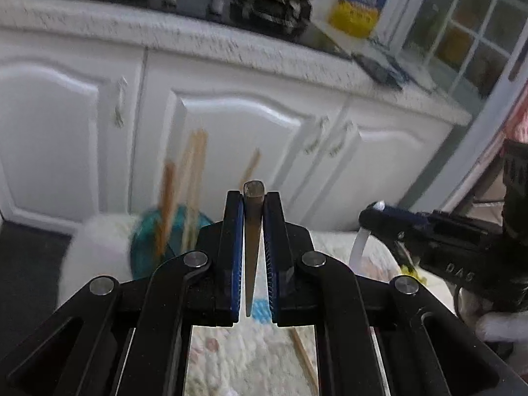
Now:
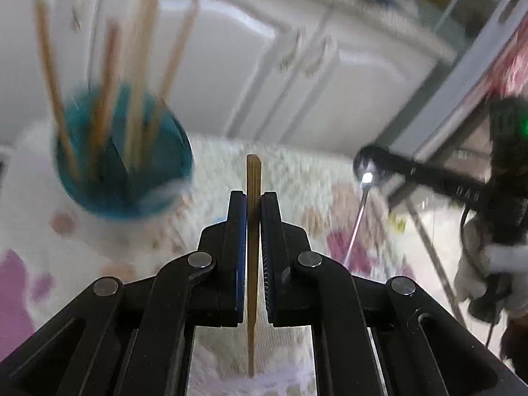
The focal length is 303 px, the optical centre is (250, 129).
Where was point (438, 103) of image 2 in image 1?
[455, 165]
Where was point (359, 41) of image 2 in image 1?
[378, 121]
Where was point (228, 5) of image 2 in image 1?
[257, 102]
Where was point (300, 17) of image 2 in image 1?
[322, 107]
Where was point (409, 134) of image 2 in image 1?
[430, 193]
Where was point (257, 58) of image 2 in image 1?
[285, 145]
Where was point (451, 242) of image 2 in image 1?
hidden
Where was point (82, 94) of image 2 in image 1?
[146, 216]
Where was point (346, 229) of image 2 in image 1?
hidden
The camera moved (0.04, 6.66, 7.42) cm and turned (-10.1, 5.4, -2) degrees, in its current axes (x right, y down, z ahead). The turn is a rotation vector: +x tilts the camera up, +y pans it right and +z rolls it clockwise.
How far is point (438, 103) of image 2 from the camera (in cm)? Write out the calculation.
Match in image 1: (455, 165)
Lens distortion: too large to triangulate
Depth by eye ≈ 80.1 cm
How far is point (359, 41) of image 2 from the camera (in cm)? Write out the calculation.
Match in image 1: (378, 121)
Lens distortion: too large to triangulate
Depth by eye ≈ 66.2 cm
